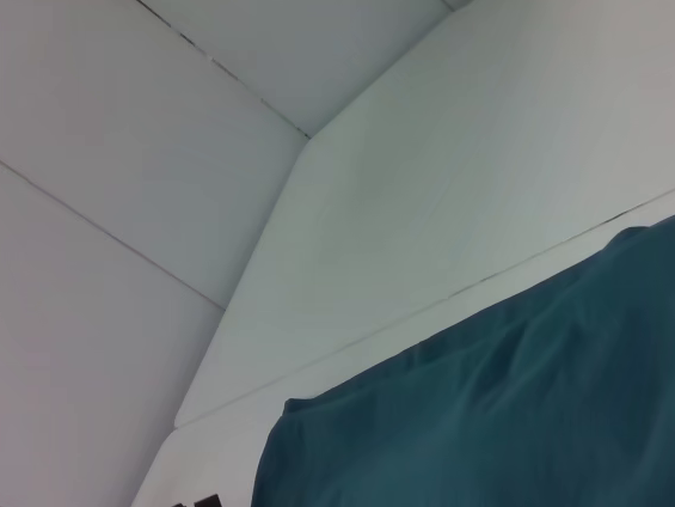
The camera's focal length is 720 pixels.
* **line length the cloth near (525,422) to the surface at (437,355) (centimetres):** 12.7
* **camera range to the surface at (93,11) (centimetres):** 120.5
* **est. distance the surface at (93,11) to the surface at (537,294) (centimetres):** 99.9
* **farther target (the surface at (347,472), the surface at (221,280)):** surface at (221,280)
